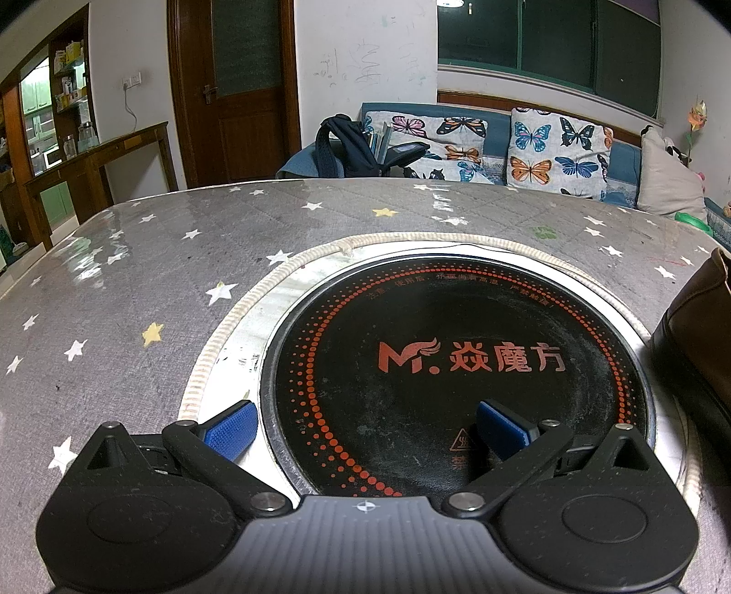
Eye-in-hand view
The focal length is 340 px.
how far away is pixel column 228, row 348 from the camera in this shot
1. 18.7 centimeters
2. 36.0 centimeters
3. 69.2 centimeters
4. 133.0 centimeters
1
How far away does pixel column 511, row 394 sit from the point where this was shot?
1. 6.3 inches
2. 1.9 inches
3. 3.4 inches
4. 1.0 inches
1
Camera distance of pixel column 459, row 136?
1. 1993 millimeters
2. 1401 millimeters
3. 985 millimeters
2
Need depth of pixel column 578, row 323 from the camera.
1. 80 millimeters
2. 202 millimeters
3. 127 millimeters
2
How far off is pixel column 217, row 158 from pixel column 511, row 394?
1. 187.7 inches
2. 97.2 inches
2
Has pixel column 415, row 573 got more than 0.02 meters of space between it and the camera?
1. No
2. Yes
2
